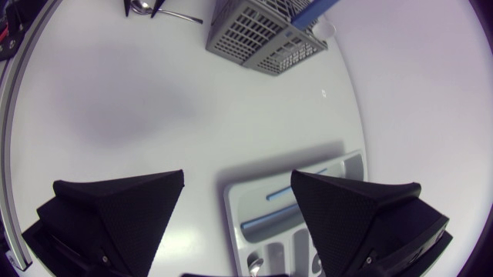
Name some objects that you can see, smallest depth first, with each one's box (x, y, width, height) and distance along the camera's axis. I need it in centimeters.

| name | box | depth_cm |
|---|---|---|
| blue plastic utensil | [291, 0, 48, 30] | 14.6 |
| metal spoon | [131, 0, 72, 24] | 19.1 |
| metal spoon | [249, 258, 14, 19] | 19.6 |
| gray plastic cutlery basket | [206, 0, 121, 75] | 20.5 |

